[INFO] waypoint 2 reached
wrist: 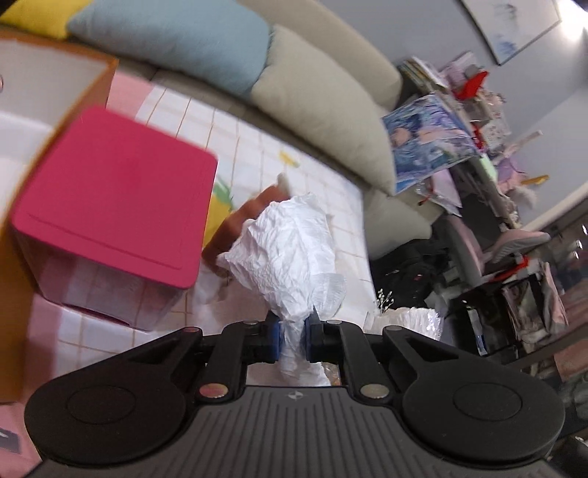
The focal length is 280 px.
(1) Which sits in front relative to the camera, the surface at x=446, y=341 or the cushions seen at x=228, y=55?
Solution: the cushions seen at x=228, y=55
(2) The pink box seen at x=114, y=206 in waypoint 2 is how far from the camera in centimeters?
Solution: around 13 cm
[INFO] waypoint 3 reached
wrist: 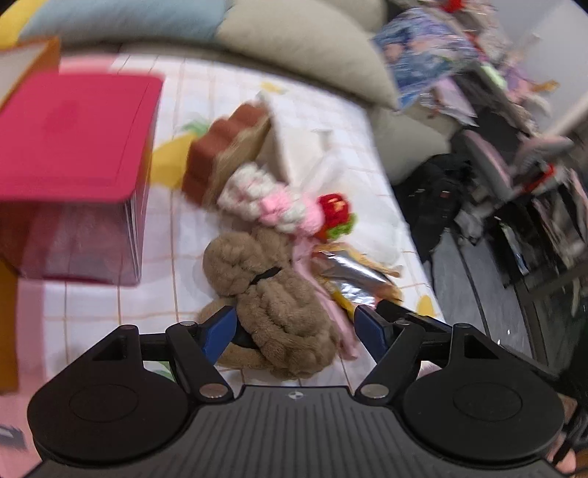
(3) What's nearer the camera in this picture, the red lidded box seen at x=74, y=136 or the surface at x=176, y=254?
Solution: the red lidded box seen at x=74, y=136
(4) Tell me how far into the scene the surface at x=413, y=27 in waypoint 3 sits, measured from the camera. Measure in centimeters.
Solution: around 58 cm
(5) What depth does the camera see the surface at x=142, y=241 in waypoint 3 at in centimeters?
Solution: around 20 cm
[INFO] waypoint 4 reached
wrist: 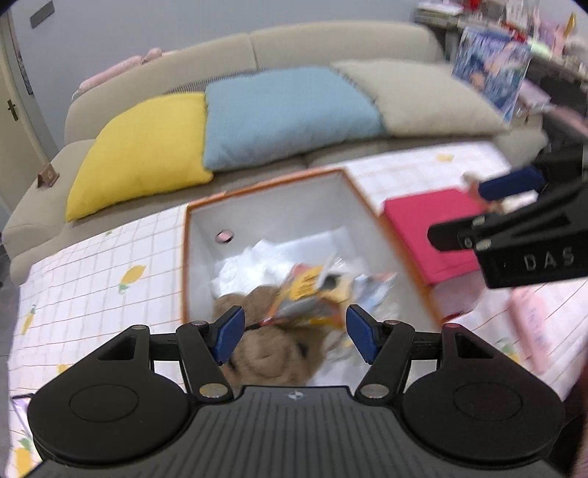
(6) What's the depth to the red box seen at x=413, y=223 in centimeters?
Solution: around 26 cm
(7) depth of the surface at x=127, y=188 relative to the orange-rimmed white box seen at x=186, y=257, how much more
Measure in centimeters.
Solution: around 24 cm
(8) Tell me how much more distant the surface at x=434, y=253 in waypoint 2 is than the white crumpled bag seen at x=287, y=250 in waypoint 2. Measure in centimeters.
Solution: around 78 cm
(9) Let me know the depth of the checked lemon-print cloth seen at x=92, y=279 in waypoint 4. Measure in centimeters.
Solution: around 42 cm
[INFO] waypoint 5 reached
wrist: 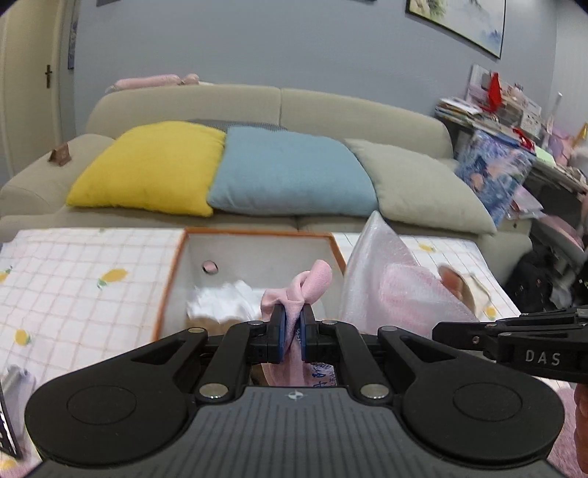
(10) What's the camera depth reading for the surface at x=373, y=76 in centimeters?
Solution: around 124 cm
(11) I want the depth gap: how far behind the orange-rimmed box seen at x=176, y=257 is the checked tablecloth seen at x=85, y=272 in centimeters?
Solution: around 9 cm
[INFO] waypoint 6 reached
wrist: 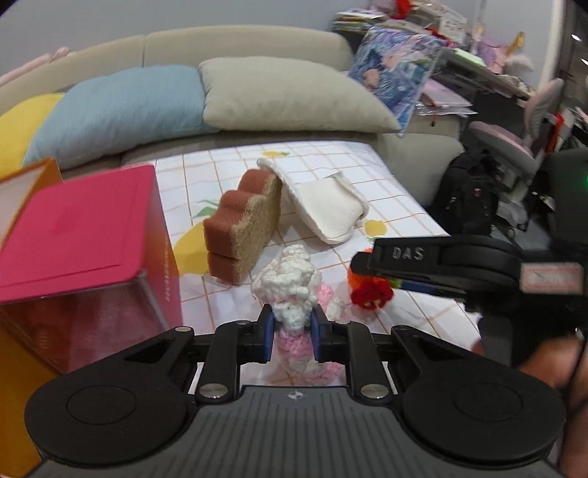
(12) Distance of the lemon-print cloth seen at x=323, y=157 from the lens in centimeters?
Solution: around 47 cm
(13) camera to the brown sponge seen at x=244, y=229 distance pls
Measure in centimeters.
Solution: around 21 cm
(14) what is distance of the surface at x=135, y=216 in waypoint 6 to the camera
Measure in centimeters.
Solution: around 14 cm
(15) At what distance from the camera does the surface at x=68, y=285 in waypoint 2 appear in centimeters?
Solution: around 14 cm
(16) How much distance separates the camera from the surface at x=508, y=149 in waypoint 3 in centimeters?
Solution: around 138 cm
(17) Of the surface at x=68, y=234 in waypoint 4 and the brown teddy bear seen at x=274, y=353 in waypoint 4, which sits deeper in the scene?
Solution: the surface at x=68, y=234 in waypoint 4
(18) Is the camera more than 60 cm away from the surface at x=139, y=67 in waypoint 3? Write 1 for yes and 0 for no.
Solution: 0
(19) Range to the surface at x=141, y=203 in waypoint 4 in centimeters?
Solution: around 55 cm
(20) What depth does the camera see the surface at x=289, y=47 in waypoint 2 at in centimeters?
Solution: around 53 cm
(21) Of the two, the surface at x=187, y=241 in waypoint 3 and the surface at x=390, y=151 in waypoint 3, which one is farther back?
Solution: the surface at x=390, y=151 in waypoint 3
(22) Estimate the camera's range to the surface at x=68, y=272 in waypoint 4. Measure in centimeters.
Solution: around 44 cm
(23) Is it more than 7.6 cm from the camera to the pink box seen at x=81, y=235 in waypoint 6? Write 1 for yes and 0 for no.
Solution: 1
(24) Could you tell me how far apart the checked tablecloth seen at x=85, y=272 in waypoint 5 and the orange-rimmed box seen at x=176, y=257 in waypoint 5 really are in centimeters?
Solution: around 27 cm
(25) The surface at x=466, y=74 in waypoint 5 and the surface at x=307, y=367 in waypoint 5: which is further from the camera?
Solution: the surface at x=466, y=74 in waypoint 5
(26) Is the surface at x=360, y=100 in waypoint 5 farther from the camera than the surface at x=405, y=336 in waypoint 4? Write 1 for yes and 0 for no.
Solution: 1
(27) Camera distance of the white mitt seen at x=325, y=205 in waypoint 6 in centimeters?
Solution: around 33 cm
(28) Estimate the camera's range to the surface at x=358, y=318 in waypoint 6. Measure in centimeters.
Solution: around 24 cm
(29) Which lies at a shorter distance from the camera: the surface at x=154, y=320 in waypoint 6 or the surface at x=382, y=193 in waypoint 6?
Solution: the surface at x=154, y=320 in waypoint 6
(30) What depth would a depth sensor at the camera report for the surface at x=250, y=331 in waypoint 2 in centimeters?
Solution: around 10 cm
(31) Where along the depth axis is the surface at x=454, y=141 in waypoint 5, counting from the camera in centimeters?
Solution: around 134 cm
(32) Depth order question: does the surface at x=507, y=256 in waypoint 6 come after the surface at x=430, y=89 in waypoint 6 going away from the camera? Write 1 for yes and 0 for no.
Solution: 0
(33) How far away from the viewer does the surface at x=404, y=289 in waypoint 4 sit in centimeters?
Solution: around 25 cm
